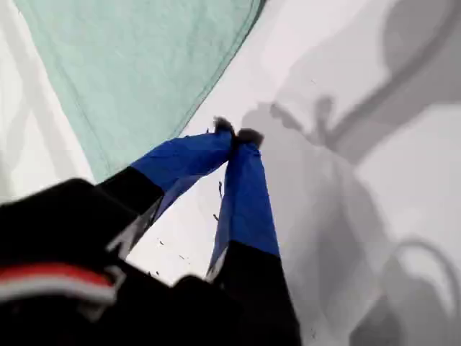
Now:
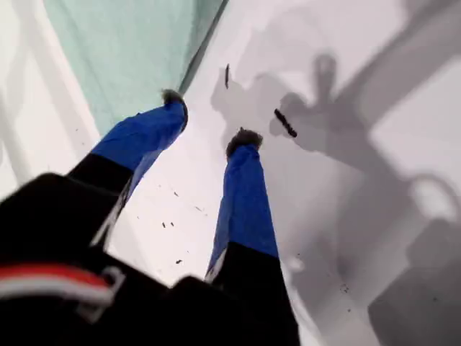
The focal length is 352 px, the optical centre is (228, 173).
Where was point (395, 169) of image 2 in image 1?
[350, 226]
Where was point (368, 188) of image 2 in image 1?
[330, 242]
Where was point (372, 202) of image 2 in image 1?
[333, 254]
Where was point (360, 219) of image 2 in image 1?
[324, 269]
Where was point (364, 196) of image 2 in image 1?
[326, 248]
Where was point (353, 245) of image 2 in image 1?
[319, 293]
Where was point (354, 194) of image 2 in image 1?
[318, 247]
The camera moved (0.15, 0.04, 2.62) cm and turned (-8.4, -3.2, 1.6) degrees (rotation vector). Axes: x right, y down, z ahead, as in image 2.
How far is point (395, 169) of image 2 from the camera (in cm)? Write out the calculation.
Same point in image 1: (350, 226)
Lens distortion: small
Without the rotation = (350, 226) rotated by (8.4, 3.2, -1.6) degrees = (372, 171)
Disparity in x = 372 - 395 = -23 px
Pixels from centre = 372 - 228 = 144 px
Depth = (focal length * move right - pixels from centre * move ahead) / disparity = (352 * 0.15 - 144 * 2.62) / (-23) = (52.8 - 377.28) / (-23) = -324.48 / (-23) = 14.1 cm
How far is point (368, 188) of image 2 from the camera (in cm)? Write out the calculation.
Same point in image 1: (330, 242)
Lens distortion: small
Without the rotation = (330, 242) rotated by (8.4, 3.2, -1.6) degrees = (351, 187)
Disparity in x = 351 - 368 = -17 px
Pixels from centre = 351 - 228 = 123 px
Depth = (focal length * move right - pixels from centre * move ahead) / disparity = (352 * 0.15 - 123 * 2.62) / (-17) = (52.8 - 322.26) / (-17) = -269.46 / (-17) = 15.9 cm
